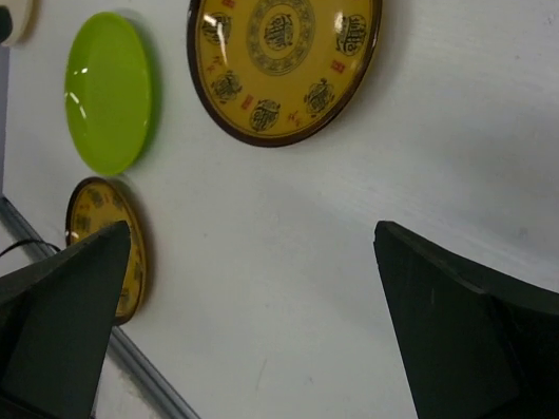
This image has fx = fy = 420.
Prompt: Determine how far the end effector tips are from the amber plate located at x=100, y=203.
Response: 0.320 m

